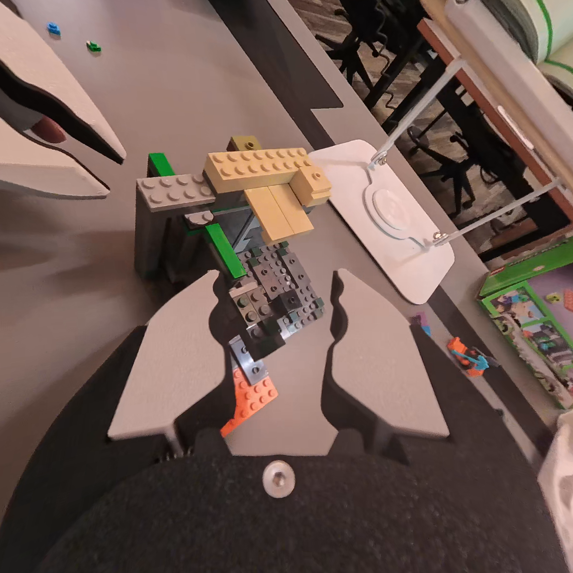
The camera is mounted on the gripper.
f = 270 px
- Camera-to-spot at [320, 384] range?
- 21.8cm
- In this image, which is closer: the spot at [159, 275] or the spot at [406, 23]?
- the spot at [159, 275]
- Compare the depth of the spot at [454, 302] and the spot at [79, 217]; which is closer to the camera?
- the spot at [79, 217]
